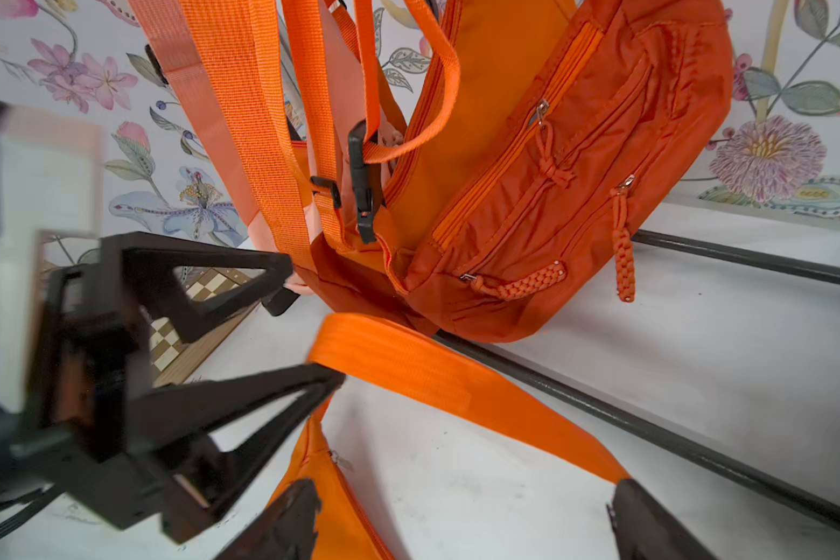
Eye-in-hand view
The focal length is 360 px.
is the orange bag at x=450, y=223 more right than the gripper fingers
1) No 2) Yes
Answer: 1
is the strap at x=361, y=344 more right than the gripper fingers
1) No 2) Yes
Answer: 1
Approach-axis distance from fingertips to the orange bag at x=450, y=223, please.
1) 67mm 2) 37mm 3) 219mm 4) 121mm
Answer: 3
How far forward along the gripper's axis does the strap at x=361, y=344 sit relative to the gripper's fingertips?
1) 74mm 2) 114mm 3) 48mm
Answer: 1
